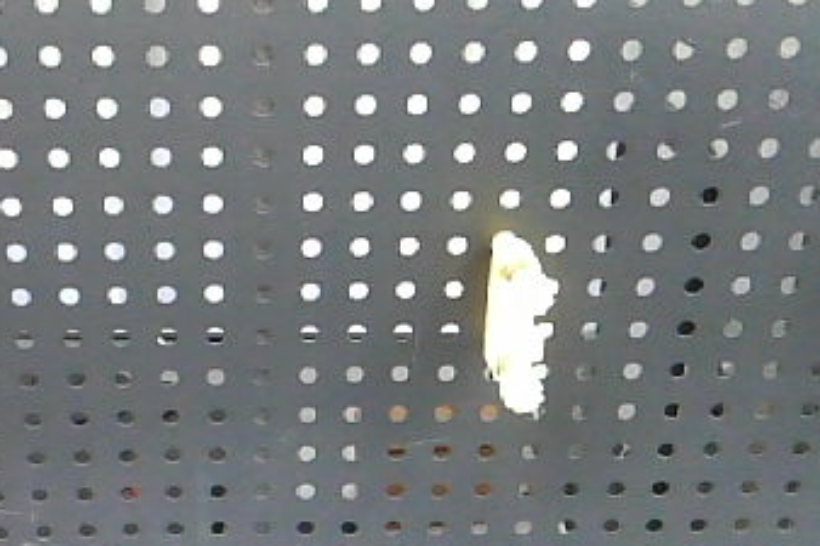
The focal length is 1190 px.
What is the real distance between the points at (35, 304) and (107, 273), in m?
0.03
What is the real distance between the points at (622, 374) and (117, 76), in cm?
19.7
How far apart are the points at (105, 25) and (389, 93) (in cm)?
8.7
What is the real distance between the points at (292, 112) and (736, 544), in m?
0.23
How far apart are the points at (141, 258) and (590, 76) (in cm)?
15.1
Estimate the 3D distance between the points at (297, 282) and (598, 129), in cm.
10.6
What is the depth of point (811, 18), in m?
0.36
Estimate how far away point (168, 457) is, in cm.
42.0
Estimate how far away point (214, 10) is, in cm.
35.2
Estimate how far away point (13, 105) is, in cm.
36.2
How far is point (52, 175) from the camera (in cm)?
37.1
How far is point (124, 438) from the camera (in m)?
0.42
